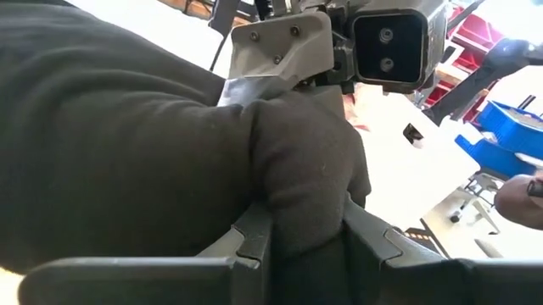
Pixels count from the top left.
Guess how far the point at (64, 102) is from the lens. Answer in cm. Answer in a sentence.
The distance from the camera to the point at (64, 102) is 10.7 centimetres.
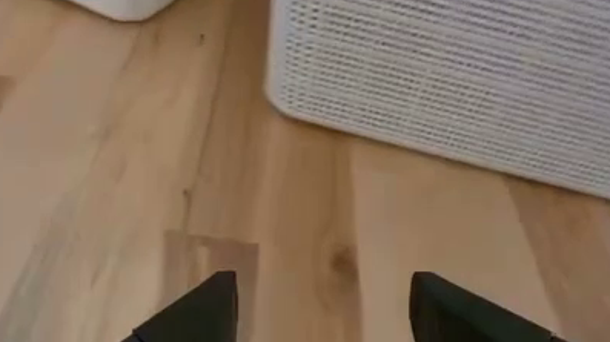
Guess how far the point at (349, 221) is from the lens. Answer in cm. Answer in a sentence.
The distance from the camera to the point at (349, 221) is 22.2 centimetres.
